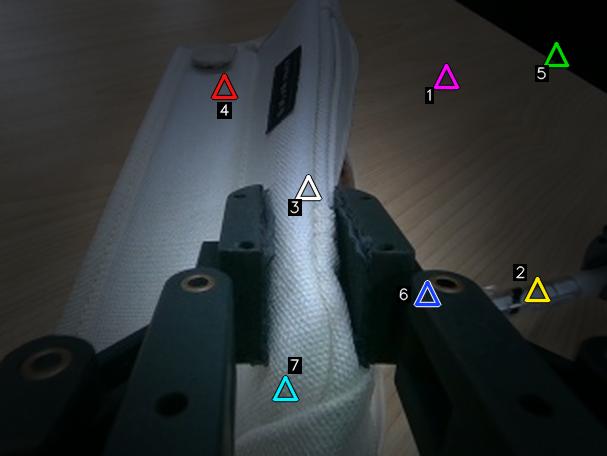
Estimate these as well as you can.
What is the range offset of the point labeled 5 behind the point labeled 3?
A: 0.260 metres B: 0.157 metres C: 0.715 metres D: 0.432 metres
D: 0.432 metres
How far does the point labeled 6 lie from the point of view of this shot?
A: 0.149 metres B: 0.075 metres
B: 0.075 metres
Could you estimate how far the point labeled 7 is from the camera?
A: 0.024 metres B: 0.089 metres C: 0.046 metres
B: 0.089 metres
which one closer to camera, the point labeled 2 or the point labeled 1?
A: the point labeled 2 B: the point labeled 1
A: the point labeled 2
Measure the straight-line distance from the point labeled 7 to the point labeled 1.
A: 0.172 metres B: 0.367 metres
B: 0.367 metres
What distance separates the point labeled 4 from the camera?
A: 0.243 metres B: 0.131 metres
A: 0.243 metres
